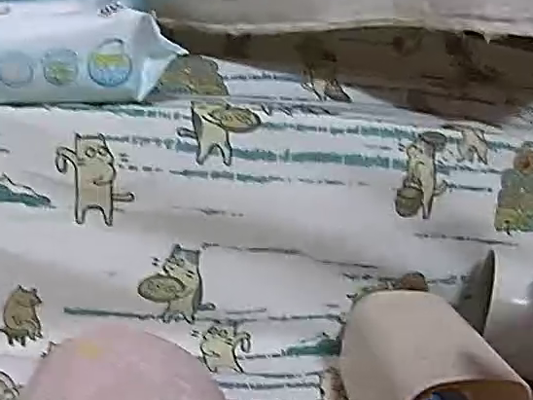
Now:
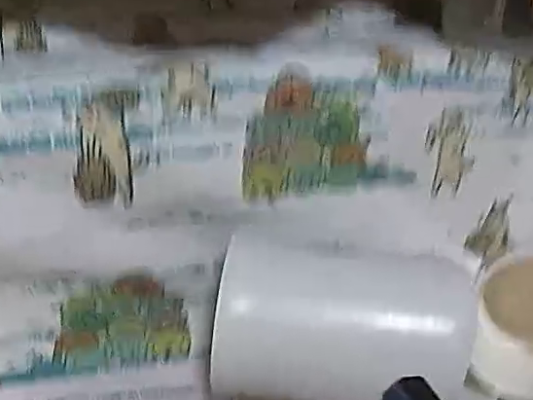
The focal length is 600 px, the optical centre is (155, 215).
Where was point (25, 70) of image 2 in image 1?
[354, 109]
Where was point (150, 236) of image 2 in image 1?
[428, 248]
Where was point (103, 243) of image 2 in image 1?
[401, 248]
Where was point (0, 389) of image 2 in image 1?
[295, 357]
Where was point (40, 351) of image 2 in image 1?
[327, 331]
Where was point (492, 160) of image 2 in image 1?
out of view
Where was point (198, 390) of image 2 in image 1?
hidden
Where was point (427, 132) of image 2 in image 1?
out of view
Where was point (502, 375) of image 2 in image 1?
out of view
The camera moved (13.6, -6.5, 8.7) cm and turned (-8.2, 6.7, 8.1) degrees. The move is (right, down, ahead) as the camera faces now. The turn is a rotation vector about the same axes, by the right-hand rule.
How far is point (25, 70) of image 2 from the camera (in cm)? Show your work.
Same point in image 1: (354, 109)
Lens distortion: too large to triangulate
Depth by eye ≈ 28.3 cm
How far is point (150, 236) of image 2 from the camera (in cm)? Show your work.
Same point in image 1: (428, 248)
Lens distortion: too large to triangulate
Depth by eye ≈ 29.0 cm
